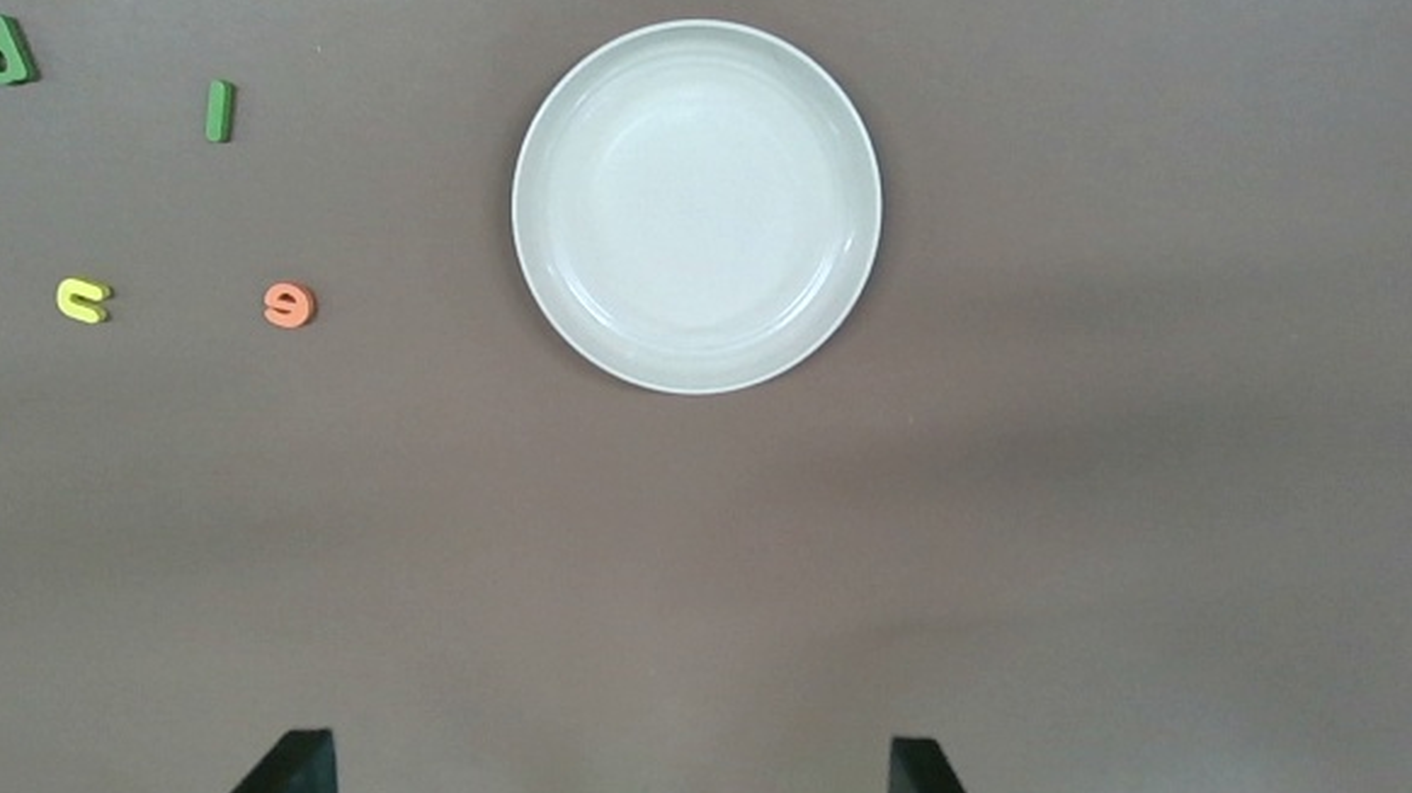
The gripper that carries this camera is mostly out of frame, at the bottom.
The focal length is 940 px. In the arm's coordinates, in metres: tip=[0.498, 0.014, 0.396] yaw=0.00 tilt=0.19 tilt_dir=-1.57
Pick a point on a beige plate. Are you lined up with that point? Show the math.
Beige plate: at (697, 207)
Going straight down, the gripper lands at: (656, 313)
Error right in the picture ≈ 0.024 m
Error up in the picture ≈ 0.059 m
Picture right, in the arm's axes = (cos(yaw), sin(yaw)) = (cos(0.00), sin(0.00)) = (1.000, 0.000)
Picture up, in the arm's axes = (-sin(yaw), cos(yaw)) = (0.000, 1.000)
Move = error right · picture right + error up · picture up = 0.024 · (1.000, 0.000) + 0.059 · (0.000, 1.000) = (0.024, 0.059) m
Target = tip + move = (0.498, 0.014) + (0.024, 0.059) = (0.522, 0.073) m
Distance to move = √(0.024² + 0.059²) = 0.064 m
Lined up (within 0.02 m)? 0.064 ≥ 0.02, so no
